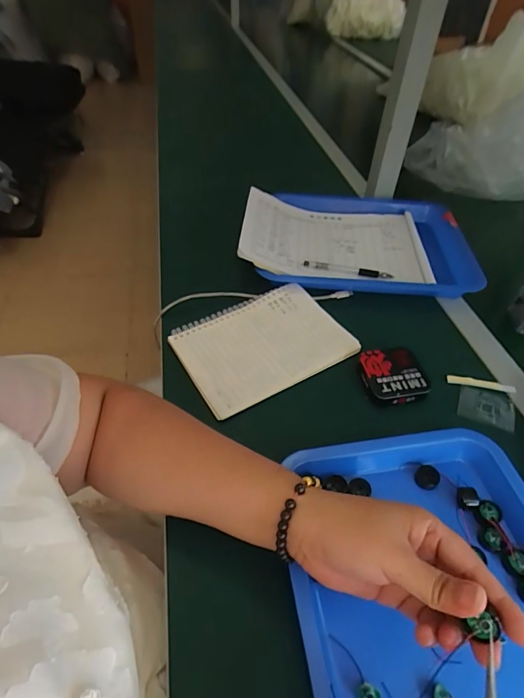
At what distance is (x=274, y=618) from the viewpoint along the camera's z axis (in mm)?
300

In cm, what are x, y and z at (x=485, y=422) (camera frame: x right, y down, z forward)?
(24.6, 8.1, 43.7)

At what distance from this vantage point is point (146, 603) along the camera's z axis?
0.341 metres

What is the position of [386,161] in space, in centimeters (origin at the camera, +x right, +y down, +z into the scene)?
(22.0, -33.1, 70.0)

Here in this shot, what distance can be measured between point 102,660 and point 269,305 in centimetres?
41.2

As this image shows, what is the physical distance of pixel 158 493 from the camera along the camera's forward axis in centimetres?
33.2

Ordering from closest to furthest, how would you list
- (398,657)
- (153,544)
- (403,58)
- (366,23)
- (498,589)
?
(498,589), (398,657), (153,544), (403,58), (366,23)

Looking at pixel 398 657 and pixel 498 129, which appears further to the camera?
pixel 498 129

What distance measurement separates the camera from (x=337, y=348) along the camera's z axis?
1.621ft

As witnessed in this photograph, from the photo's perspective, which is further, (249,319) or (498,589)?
(249,319)

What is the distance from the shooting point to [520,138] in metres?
0.715

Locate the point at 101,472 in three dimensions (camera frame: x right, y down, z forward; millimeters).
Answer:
(-148, 113, 364)

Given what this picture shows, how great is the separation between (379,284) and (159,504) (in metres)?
0.408

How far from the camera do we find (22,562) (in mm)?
226

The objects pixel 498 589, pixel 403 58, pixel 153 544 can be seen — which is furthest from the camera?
pixel 403 58

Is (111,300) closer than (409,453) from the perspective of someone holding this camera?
No

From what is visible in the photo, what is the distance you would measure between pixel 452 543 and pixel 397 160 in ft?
2.122

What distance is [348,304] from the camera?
1.873 feet

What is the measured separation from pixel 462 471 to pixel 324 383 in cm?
16.6

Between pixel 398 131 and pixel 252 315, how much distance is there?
1.359ft

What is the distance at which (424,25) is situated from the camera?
550 mm

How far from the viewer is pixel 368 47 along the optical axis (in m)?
1.639

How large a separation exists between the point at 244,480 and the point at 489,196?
2.560ft
